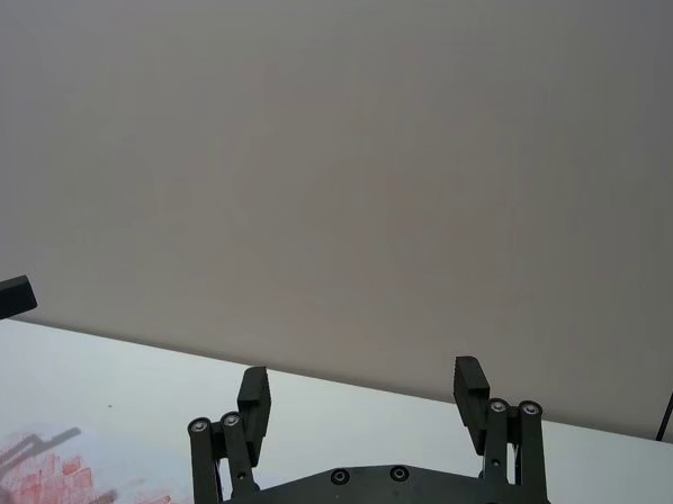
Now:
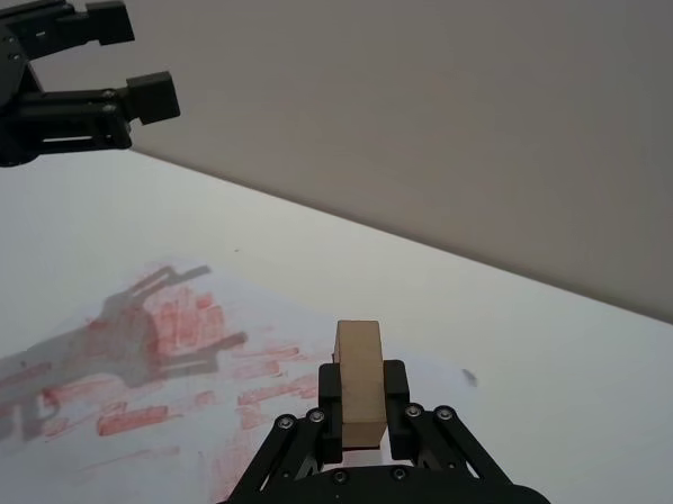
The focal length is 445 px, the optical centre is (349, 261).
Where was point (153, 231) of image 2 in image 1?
[18, 400]
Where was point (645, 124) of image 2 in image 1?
[429, 262]
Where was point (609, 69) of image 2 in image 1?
[394, 226]
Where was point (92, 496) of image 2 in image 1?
out of view
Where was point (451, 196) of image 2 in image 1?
[306, 328]
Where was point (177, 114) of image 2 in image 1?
[34, 306]
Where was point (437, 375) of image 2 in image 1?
hidden
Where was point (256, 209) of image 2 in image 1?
[130, 362]
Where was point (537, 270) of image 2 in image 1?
[387, 382]
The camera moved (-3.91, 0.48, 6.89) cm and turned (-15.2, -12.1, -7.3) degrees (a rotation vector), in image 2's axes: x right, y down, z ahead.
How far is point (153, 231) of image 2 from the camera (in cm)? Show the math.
Match in image 1: (18, 400)
Lens distortion: small
With the camera's turn undone = (18, 400) rotated by (15.2, 12.1, 7.3) degrees = (148, 238)
Shift in y = 238 - 231 = 7 px, too small to triangulate
Depth by eye: about 43.6 cm
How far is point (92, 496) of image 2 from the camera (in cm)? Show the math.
Match in image 1: out of view, so can't triangulate
Depth by eye: about 24.3 cm
